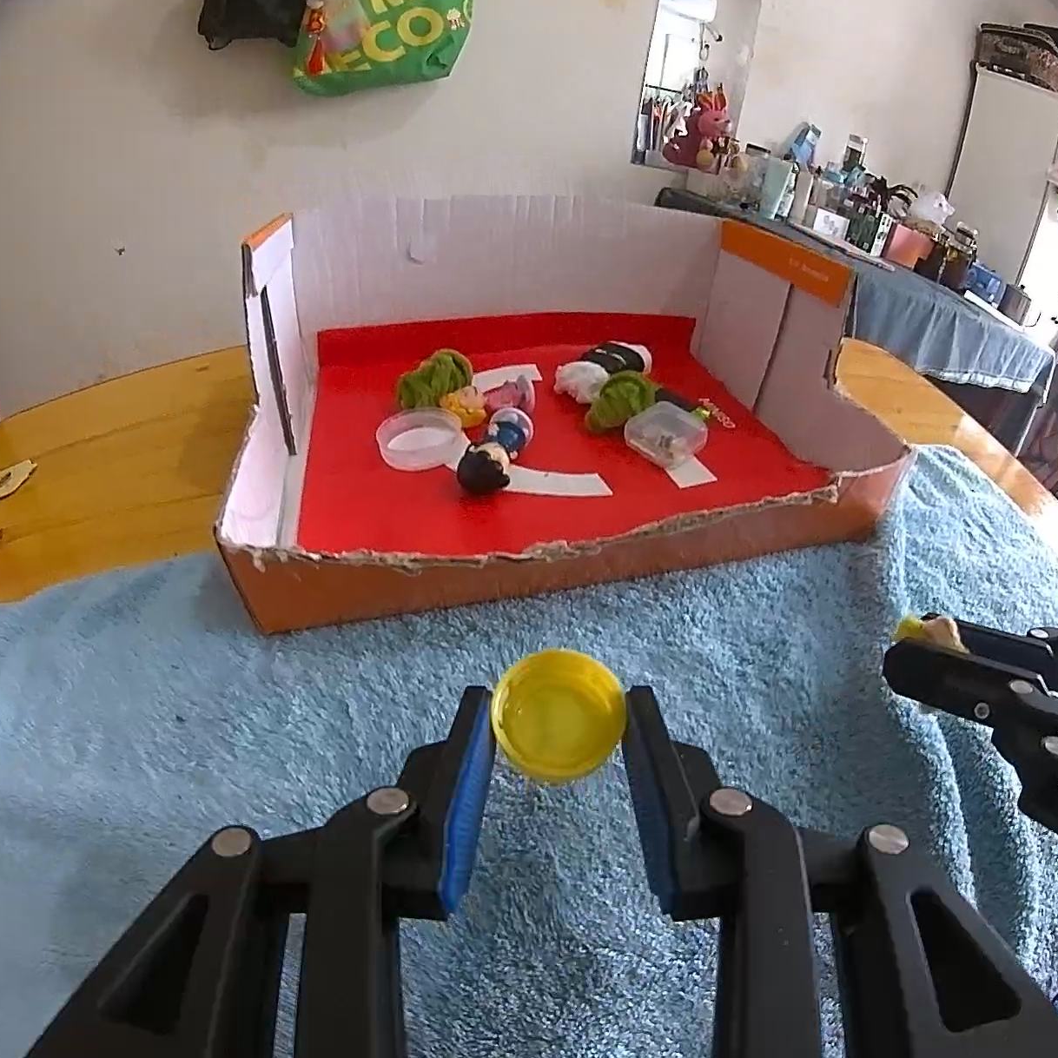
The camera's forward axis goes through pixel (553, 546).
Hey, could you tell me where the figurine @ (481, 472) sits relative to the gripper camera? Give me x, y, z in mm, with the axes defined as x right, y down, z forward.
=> (-31, -38, 208)
